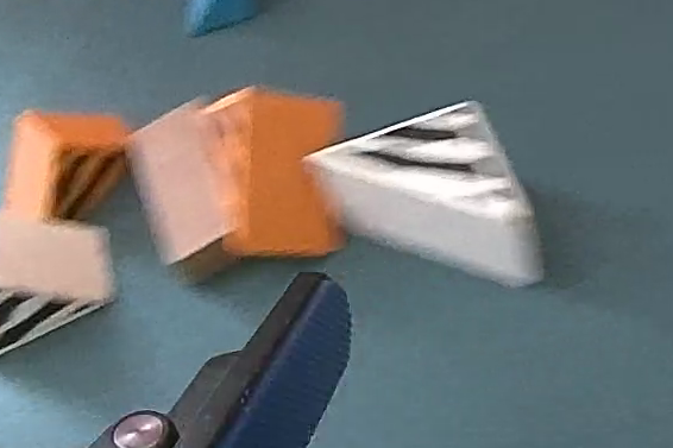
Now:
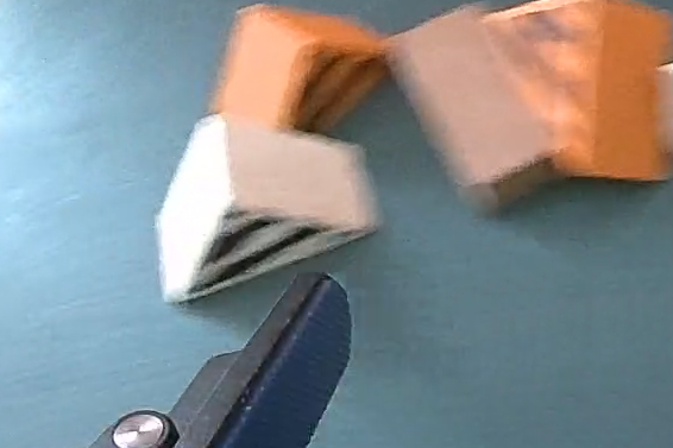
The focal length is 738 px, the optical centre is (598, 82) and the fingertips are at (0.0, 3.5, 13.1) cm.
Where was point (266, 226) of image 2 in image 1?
[22, 301]
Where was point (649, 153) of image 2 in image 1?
[318, 231]
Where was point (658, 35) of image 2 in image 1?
[319, 121]
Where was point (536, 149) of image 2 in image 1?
[215, 231]
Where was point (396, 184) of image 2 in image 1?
[131, 262]
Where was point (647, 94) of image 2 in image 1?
[304, 179]
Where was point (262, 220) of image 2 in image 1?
[17, 296]
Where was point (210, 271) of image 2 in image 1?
out of view
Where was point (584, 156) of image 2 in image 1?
[246, 238]
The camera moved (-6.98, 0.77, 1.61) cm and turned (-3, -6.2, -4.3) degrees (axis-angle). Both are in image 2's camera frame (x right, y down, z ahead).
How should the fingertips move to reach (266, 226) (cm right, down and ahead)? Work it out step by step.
In image 1: (22, 301)
Lens distortion: too large to triangulate
Depth by eye ≈ 15.4 cm
Right of the camera ≈ -7.6 cm
Down from the camera ≈ 3.3 cm
From the fingertips = (right, down, depth) - fingertips = (-7.6, 3.3, 15.4) - (0.0, 3.5, 13.1) = (-7.6, -0.2, 2.3) cm
Between the fingers? no
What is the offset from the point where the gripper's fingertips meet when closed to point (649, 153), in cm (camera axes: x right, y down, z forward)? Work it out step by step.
In image 1: (318, 231)
Lens distortion: too large to triangulate
Depth by eye ≈ 17.7 cm
Right of the camera = (x - centre x) · depth / focal length = (649 - 598) · 17.7 / 738 = 1.2 cm
Down from the camera = (y - centre y) · depth / focal length = (153 - 82) · 17.7 / 738 = 1.7 cm
From the fingertips = (right, down, depth) - fingertips = (1.2, 1.7, 17.7) - (0.0, 3.5, 13.1) = (1.2, -1.8, 4.6) cm
Between the fingers? no
